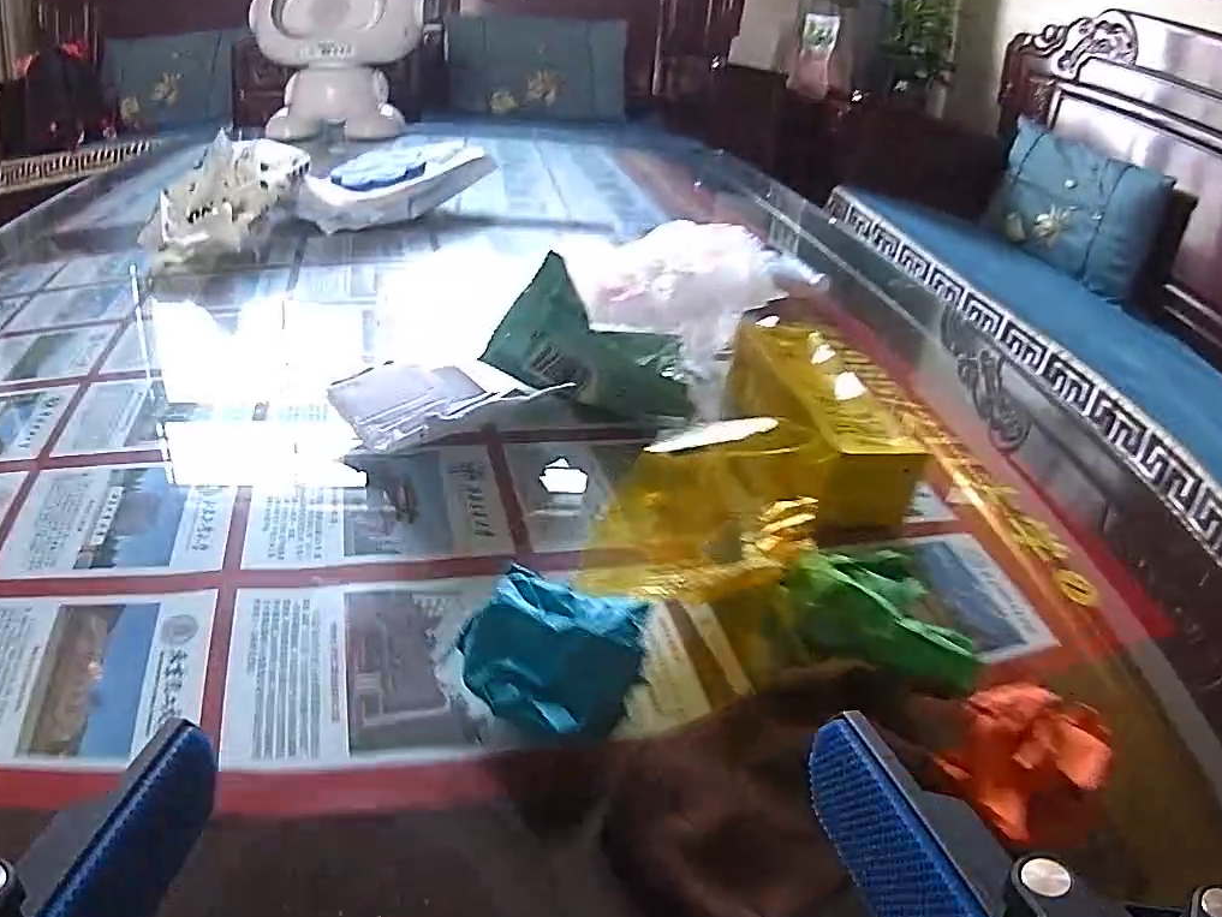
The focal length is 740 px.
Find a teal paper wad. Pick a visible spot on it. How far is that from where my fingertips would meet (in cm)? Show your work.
Where the fingertips would meet: pixel (513, 709), depth ≈ 13.1 cm
Teal paper wad: pixel (554, 659), depth ≈ 18.3 cm
Ahead = object depth − fingertip depth = 18.3 − 13.1 = 5.2 cm
Right of the fingertips ≈ 1.0 cm
Down from the fingertips ≈ 0.1 cm
Total distance = √(ahead² + right² + down²) = √(5.2² + 1.0² + 0.1²) = 5.3 cm
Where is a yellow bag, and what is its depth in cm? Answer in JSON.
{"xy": [704, 496], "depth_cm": 23.0}
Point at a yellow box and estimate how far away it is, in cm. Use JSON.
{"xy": [830, 424], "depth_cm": 27.9}
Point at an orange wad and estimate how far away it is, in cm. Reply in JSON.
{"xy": [1029, 761], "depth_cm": 15.3}
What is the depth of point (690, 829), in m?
0.163
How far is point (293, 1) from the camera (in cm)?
84.0
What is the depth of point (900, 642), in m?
0.187
